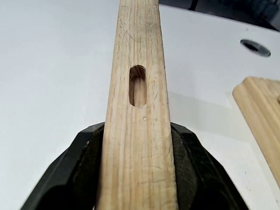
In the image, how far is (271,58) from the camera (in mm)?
259

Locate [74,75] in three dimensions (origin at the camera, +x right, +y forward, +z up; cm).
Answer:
(-7.7, 15.8, 4.6)

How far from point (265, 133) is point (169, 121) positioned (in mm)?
119

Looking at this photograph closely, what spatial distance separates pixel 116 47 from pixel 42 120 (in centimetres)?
9.3

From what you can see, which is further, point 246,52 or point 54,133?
point 246,52

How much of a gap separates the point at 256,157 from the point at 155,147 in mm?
123

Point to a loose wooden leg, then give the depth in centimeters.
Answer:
(138, 52), 10.2 centimeters

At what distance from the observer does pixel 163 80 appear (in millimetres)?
92

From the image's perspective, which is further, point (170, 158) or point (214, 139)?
point (214, 139)

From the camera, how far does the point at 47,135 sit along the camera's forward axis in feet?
0.375

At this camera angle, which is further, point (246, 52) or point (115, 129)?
point (246, 52)

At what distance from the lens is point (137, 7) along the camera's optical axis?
124mm

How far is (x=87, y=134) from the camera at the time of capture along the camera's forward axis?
0.225ft

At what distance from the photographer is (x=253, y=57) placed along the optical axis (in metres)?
0.250

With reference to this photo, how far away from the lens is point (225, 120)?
5.92 inches

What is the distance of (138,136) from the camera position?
0.076m

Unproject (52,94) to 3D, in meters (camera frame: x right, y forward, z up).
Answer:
(-0.091, 0.139, 0.021)

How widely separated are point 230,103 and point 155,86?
132mm
